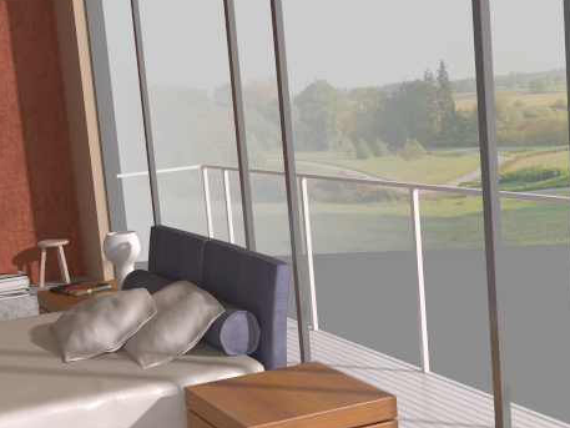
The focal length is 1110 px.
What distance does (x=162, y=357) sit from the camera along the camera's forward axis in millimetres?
4524

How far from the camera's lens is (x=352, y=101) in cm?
2482

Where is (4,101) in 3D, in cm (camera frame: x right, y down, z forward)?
(-215, -86, 847)

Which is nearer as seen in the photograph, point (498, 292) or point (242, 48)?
point (498, 292)

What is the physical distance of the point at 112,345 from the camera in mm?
4760

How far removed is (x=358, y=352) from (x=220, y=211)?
19.7 m

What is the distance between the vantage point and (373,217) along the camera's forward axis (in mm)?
25046

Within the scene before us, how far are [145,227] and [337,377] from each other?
2269 cm

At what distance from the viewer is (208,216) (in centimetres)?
861

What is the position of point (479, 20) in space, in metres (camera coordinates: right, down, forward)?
(0.64, -0.64, 3.71)

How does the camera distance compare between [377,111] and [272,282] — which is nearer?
[272,282]

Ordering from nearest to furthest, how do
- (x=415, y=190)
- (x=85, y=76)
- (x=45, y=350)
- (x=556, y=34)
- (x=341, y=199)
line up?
(x=45, y=350), (x=415, y=190), (x=85, y=76), (x=556, y=34), (x=341, y=199)

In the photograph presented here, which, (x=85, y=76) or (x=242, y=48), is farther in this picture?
(x=242, y=48)

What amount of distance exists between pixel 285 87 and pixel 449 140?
63.8 ft

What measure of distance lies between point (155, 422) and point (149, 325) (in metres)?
0.63

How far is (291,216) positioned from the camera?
5379mm

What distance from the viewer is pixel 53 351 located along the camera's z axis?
4.90m

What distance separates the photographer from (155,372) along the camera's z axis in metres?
4.37

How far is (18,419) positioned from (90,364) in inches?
24.7

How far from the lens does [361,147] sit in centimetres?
2490

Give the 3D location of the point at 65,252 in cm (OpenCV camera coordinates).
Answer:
(-175, 31, 874)

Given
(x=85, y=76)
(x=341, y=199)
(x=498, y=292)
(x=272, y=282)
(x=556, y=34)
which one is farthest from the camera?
(x=341, y=199)

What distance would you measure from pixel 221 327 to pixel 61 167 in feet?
14.8
